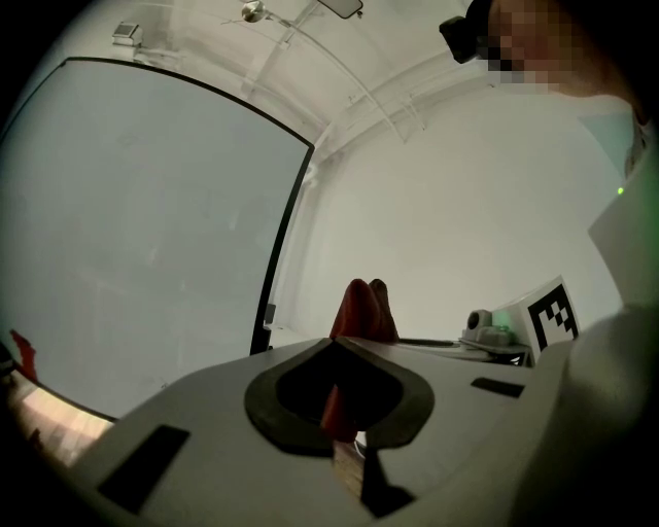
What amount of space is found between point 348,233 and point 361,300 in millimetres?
1604

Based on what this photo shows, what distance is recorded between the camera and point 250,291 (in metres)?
0.33

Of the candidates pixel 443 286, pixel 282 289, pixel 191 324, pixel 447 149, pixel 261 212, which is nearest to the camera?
pixel 191 324

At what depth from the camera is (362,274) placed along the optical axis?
1.40m

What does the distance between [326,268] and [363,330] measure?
1.66 m

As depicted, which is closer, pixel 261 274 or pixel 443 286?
pixel 261 274

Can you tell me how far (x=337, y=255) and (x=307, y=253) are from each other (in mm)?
594

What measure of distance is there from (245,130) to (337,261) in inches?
57.14

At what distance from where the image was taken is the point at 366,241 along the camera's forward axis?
1.48 m

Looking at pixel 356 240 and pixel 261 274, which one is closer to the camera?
pixel 261 274

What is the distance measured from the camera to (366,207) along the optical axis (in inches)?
63.49

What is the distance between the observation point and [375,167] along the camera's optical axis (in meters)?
1.68

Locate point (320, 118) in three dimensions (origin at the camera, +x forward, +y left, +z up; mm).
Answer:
(1831, 150, 2147)

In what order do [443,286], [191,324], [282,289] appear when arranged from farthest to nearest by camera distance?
[282,289]
[443,286]
[191,324]

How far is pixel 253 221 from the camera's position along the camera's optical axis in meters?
0.34

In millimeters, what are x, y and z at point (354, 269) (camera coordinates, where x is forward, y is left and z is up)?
(1488, -231, -67)

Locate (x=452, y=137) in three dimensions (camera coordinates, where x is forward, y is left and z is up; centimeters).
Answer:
(101.8, -117.1, 120.5)

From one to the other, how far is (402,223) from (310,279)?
123.9 centimetres

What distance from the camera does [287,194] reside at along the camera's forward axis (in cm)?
39.8

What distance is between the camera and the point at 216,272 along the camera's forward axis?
0.29 meters

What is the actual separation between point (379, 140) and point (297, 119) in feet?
4.37

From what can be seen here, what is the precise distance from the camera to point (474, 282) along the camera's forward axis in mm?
760

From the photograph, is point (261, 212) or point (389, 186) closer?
point (261, 212)
